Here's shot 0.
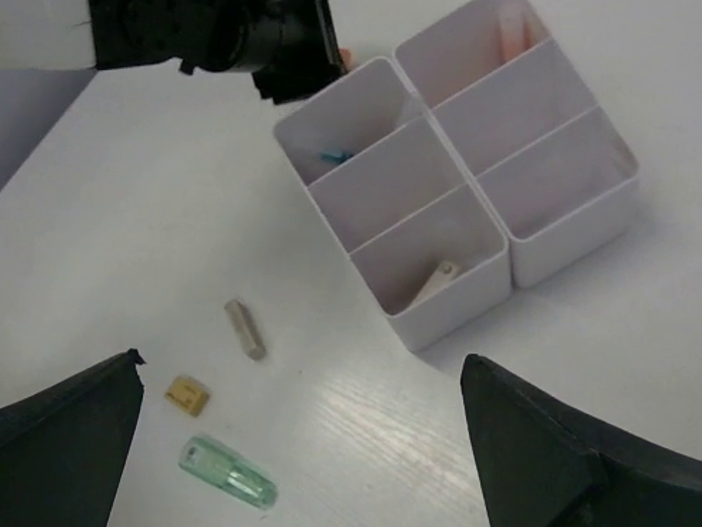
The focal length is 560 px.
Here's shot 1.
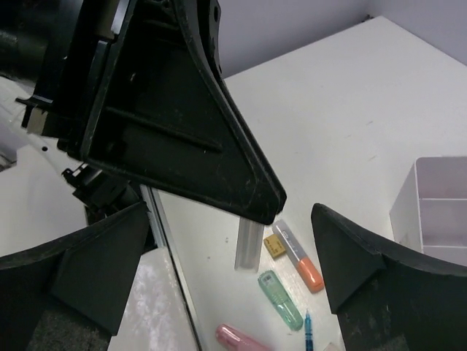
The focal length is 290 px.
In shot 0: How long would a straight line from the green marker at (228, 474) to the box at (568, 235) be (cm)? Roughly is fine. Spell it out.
Thirty centimetres

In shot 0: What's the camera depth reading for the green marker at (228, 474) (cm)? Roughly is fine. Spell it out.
Forty-two centimetres

